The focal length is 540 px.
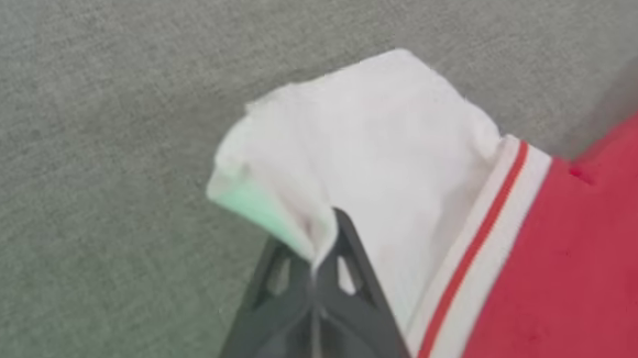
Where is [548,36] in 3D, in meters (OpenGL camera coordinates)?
(0.096, 0.059, -0.221)

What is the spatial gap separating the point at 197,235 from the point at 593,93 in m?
0.171

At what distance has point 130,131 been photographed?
16.9cm

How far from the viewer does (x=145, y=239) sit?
0.159 meters

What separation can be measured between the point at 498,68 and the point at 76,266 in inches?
6.57

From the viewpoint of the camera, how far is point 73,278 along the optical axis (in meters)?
0.150

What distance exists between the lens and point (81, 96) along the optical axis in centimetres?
16.8

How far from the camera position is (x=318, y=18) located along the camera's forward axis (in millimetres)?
195

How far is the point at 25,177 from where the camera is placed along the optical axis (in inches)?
6.14

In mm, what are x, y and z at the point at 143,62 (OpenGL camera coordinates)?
(-58, 39, -176)

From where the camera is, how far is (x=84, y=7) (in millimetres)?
175

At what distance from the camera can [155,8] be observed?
18.1cm

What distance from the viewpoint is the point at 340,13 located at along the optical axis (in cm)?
19.8

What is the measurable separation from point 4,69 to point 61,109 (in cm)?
2.1

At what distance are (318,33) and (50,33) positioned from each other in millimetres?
90

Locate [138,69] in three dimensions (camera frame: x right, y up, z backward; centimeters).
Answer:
(-5.9, 3.6, -17.5)
